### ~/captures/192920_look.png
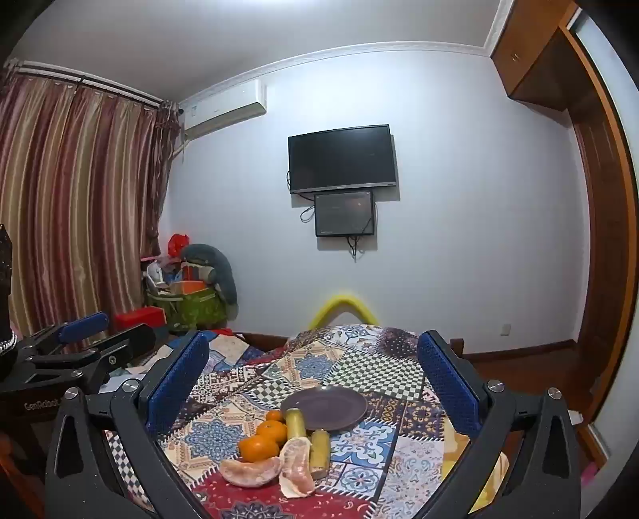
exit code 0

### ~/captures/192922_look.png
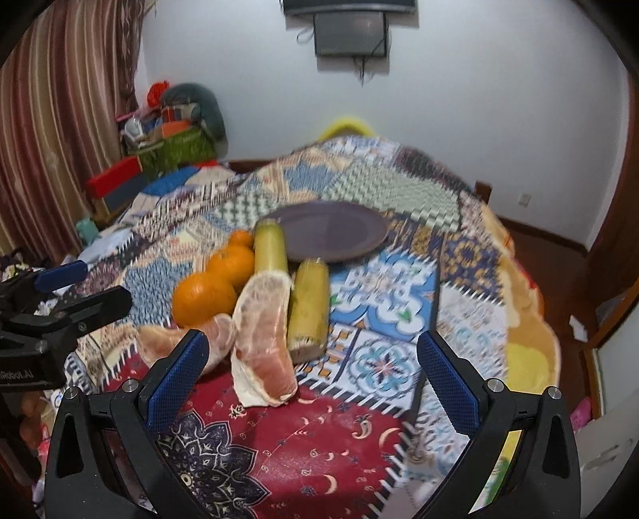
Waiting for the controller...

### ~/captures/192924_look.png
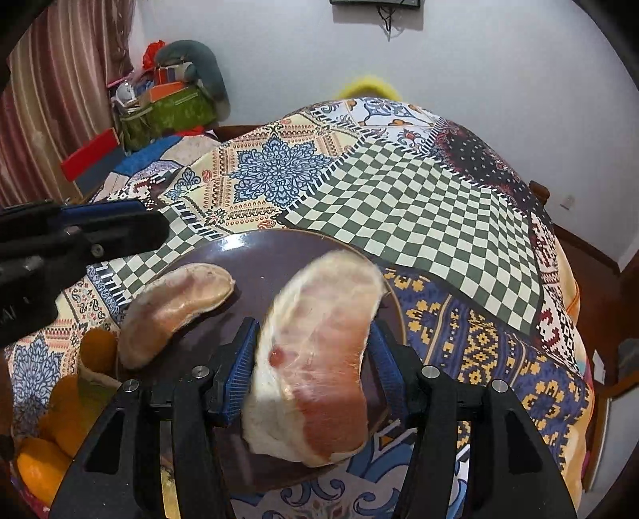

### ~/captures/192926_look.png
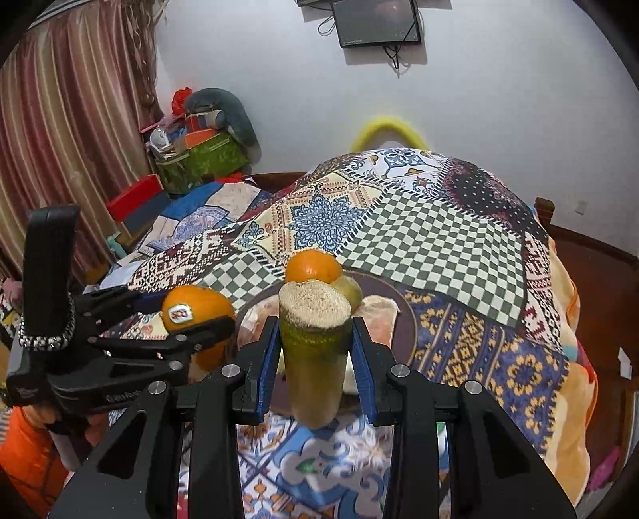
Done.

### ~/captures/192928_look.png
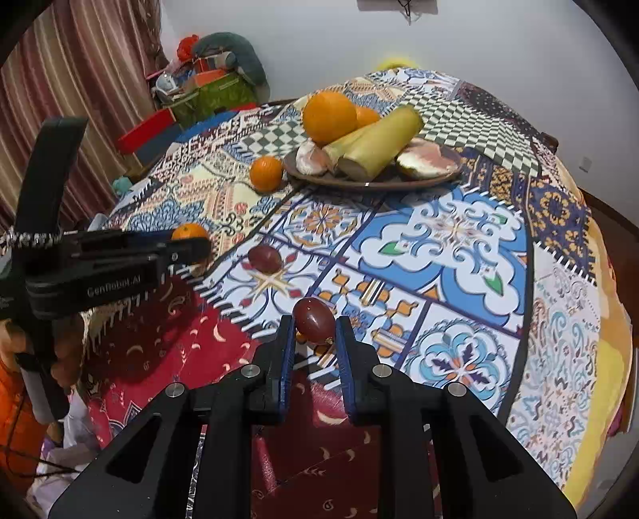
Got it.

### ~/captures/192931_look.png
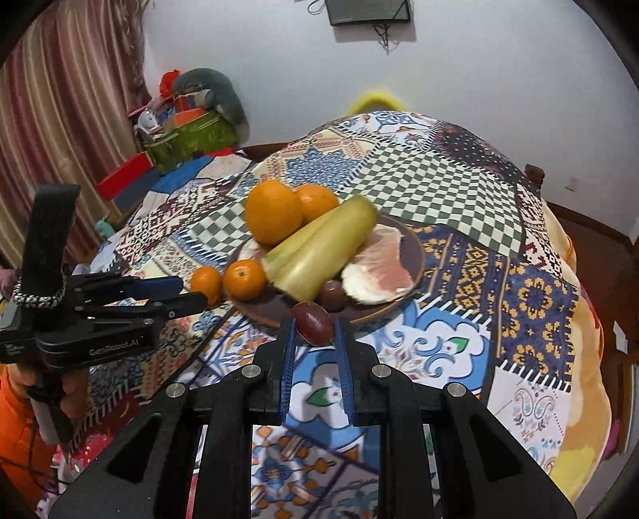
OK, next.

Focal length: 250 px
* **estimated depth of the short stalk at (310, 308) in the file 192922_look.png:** 21 cm
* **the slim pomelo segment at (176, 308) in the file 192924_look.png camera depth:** 15 cm
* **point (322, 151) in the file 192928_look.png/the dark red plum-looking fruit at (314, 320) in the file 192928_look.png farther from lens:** Point (322, 151) in the file 192928_look.png
